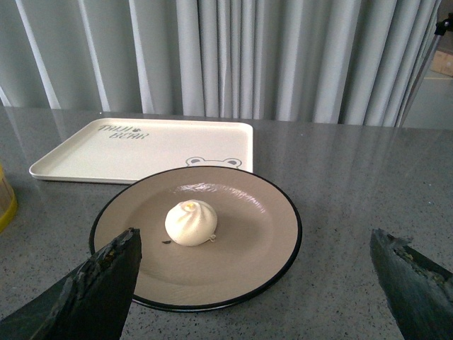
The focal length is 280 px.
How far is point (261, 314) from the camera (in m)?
0.264
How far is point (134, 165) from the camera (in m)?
0.504
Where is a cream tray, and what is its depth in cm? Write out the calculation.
Pixel: (106, 152)
Endpoints: (50, 151), (253, 151)
Apparent span = 253 − 50 = 203 px
Actual span ≈ 37.9 cm
Depth = focal length × actual span / apparent span = 280 × 37.9 / 203 = 52.3 cm
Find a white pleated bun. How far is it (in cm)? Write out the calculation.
Pixel: (191, 222)
Endpoints: (165, 223), (216, 223)
Apparent span = 216 − 165 = 51 px
Actual span ≈ 5.6 cm
Depth = focal length × actual span / apparent span = 280 × 5.6 / 51 = 30.7 cm
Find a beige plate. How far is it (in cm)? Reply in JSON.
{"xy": [262, 227], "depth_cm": 32.6}
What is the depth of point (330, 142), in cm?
60.6
